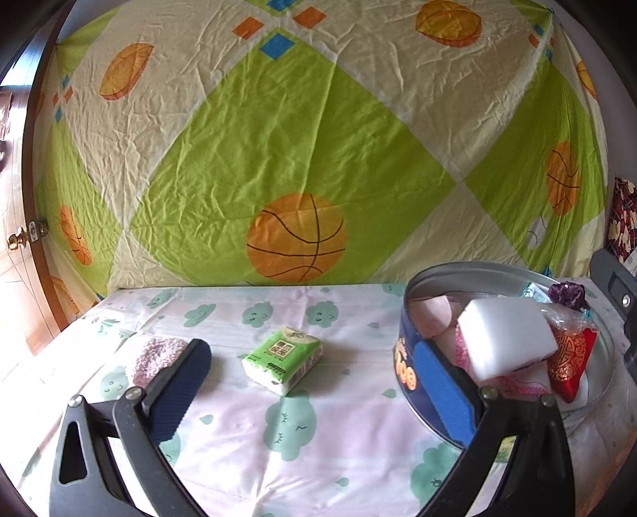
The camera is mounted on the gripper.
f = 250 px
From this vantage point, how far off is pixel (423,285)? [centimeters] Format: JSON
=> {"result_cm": 28.3}
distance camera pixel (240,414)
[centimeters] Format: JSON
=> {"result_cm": 18.0}
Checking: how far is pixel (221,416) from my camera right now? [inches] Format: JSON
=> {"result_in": 7.0}
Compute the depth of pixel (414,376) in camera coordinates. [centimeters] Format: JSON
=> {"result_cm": 17.0}
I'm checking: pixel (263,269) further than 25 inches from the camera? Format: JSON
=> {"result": false}
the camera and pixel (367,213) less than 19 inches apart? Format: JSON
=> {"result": true}
